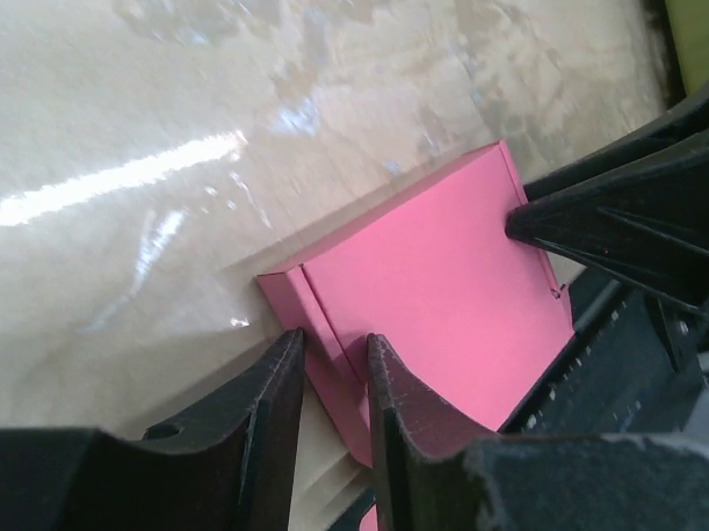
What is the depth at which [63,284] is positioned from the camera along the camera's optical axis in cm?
12.3

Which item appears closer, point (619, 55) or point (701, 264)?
point (701, 264)

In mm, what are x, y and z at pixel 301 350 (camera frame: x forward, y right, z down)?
(134, -16, 25)

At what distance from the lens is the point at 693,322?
1.181ft

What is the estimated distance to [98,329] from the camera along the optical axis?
0.127 m

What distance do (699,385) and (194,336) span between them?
409 mm

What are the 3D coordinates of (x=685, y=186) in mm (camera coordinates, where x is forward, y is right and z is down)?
(161, 120, -29)

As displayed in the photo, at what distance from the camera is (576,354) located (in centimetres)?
27.3

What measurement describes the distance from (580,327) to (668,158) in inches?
5.65

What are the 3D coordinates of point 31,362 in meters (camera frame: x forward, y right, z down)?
(0.118, -0.084, 0.025)

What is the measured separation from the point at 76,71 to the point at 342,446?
0.496 ft

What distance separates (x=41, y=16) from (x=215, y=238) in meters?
0.076

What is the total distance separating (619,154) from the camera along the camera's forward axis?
194mm

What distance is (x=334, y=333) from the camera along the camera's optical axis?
144 mm

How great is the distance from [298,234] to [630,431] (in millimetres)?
266

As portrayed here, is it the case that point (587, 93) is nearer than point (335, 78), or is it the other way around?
point (335, 78)

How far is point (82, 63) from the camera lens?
0.130 m

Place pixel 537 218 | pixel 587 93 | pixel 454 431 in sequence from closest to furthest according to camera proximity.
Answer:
pixel 454 431
pixel 537 218
pixel 587 93

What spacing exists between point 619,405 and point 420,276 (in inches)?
8.23

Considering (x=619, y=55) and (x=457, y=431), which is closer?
(x=457, y=431)

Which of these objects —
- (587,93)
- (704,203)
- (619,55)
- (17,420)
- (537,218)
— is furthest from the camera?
(619,55)

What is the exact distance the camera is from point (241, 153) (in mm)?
157

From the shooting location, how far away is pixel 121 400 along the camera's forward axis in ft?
0.423
